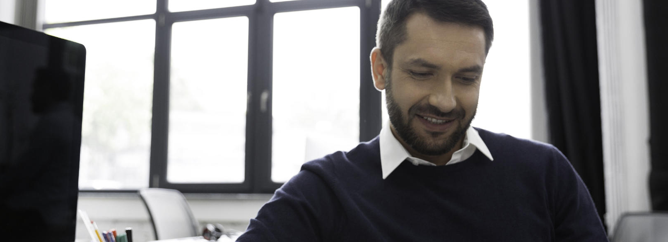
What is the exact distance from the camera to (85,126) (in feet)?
14.2

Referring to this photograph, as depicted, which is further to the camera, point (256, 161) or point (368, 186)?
point (256, 161)

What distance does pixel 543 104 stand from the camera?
10.7 ft

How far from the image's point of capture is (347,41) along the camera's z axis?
3.97 metres

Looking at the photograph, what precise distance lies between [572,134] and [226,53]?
2.29 m

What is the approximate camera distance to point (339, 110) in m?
3.95

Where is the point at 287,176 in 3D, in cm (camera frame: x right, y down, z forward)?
(-31, 36, 401)

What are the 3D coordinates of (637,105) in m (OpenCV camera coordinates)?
(1.47, -0.07, 2.96)

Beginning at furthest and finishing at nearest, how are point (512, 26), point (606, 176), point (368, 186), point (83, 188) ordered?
point (83, 188) → point (512, 26) → point (606, 176) → point (368, 186)

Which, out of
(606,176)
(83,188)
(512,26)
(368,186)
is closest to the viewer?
(368,186)

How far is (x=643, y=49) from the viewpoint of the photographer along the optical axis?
2.95m

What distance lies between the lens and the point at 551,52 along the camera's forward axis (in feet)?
10.6

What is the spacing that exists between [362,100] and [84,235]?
7.14ft

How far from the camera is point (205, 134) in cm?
420

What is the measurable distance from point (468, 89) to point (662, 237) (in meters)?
1.46

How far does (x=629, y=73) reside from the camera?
2.98 metres

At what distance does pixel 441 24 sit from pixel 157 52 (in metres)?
3.57

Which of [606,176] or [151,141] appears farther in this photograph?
[151,141]

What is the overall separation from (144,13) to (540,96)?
2.77 m

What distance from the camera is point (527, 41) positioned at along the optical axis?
11.1 feet

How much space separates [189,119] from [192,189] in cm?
48

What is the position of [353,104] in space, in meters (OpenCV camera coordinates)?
(0.12, -0.10, 3.91)
